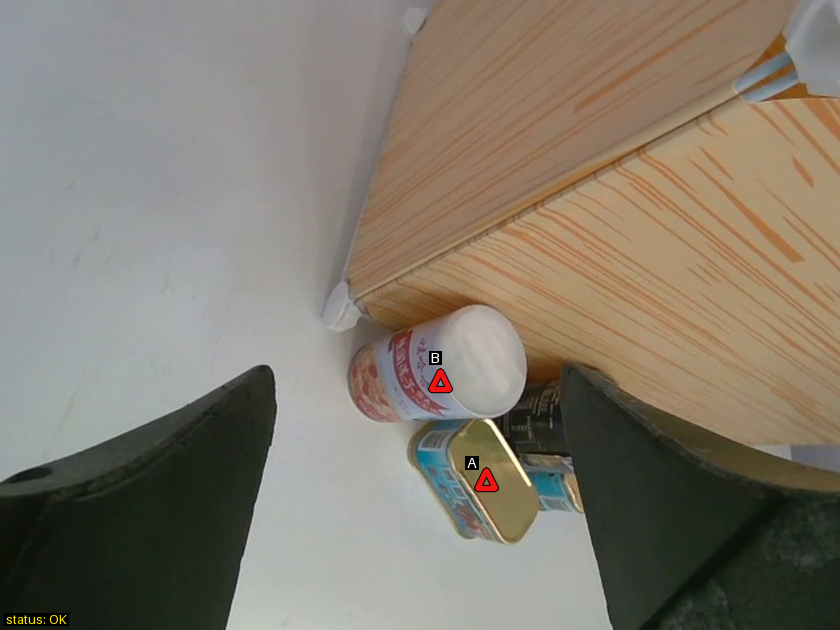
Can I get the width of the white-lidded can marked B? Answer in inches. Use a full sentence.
The white-lidded can marked B is approximately 2.4 inches in width.
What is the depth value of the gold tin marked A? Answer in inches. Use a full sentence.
The gold tin marked A sits 14.5 inches from the camera.
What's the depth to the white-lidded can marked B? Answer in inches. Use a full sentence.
The depth at the white-lidded can marked B is 11.2 inches.
